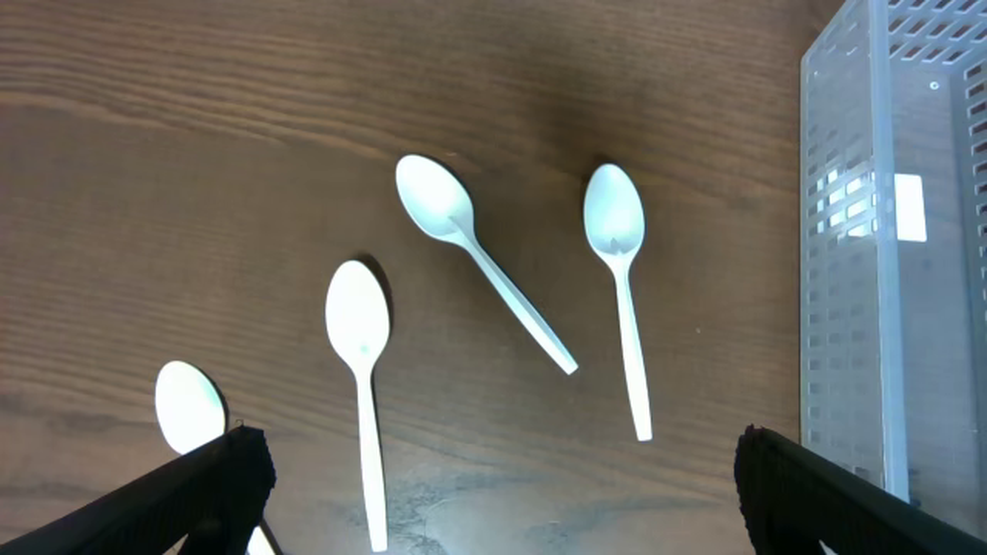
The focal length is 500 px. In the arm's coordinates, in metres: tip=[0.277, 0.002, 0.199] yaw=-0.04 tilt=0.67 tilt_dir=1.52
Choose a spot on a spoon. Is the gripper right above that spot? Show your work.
Spoon: at (611, 207)
Going straight down, the gripper lands at: (492, 409)
Error right in the image ≈ 0.073 m
Error up in the image ≈ 0.124 m
Image right, in the arm's axes = (cos(yaw), sin(yaw)) = (cos(-0.04), sin(-0.04)) = (0.999, -0.040)
Image up, in the arm's axes = (-sin(yaw), cos(yaw)) = (0.040, 0.999)
Move = error right · image right + error up · image up = 0.073 · (0.999, -0.040) + 0.124 · (0.040, 0.999) = (0.078, 0.121) m
Target = tip + move = (0.277, 0.002) + (0.078, 0.121) = (0.355, 0.123) m
Length of the move = √(0.078² + 0.121²) = 0.144 m
Lined up (within 0.02 m)? 0.144 ≥ 0.02, so no
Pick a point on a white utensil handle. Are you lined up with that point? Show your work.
White utensil handle: at (636, 375)
Going straight down, the gripper lands at: (492, 409)
Error right in the image ≈ 0.086 m
Error up in the image ≈ 0.020 m
Image right, in the arm's axes = (cos(yaw), sin(yaw)) = (cos(-0.04), sin(-0.04)) = (0.999, -0.040)
Image up, in the arm's axes = (-sin(yaw), cos(yaw)) = (0.040, 0.999)
Move = error right · image right + error up · image up = 0.086 · (0.999, -0.040) + 0.020 · (0.040, 0.999) = (0.087, 0.017) m
Target = tip + move = (0.277, 0.002) + (0.087, 0.017) = (0.364, 0.019) m
Length of the move = √(0.087² + 0.017²) = 0.089 m
Lined up (within 0.02 m)? 0.089 ≥ 0.02, so no
